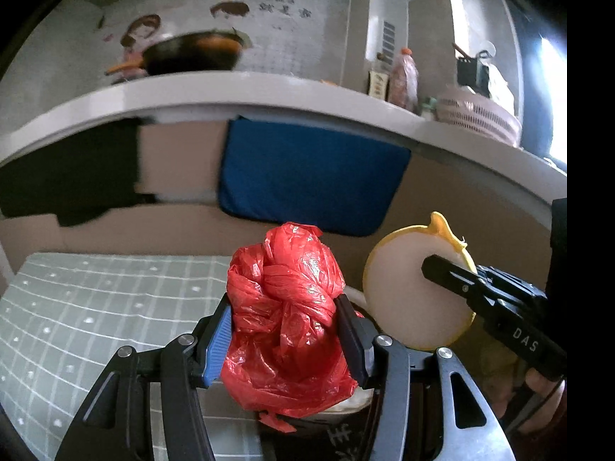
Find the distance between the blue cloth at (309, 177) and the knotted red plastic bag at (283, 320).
33 cm
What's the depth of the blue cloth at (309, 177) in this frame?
38 cm
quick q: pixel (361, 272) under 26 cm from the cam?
nope
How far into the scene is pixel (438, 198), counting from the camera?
35 cm
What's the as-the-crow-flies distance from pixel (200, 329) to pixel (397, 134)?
48 cm
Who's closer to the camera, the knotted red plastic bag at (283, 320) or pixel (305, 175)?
the knotted red plastic bag at (283, 320)
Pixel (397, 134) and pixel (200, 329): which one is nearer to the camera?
pixel (200, 329)
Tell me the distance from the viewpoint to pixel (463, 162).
29 cm
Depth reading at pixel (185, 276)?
37 cm
